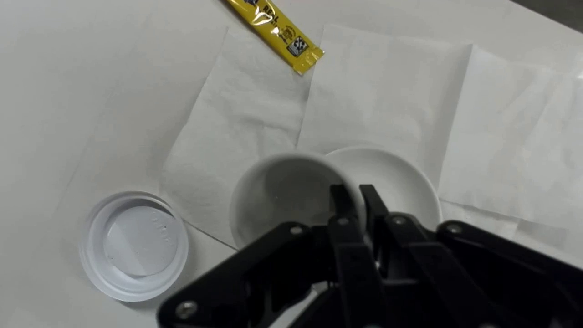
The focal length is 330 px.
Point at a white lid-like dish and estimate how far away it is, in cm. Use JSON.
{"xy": [134, 240], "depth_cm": 29.5}
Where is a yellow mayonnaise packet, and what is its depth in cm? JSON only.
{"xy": [278, 31], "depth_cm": 27.7}
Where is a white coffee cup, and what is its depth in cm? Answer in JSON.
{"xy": [282, 189], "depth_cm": 20.5}
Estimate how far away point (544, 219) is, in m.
0.27
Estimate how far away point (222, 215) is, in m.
0.29
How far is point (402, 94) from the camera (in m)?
0.28
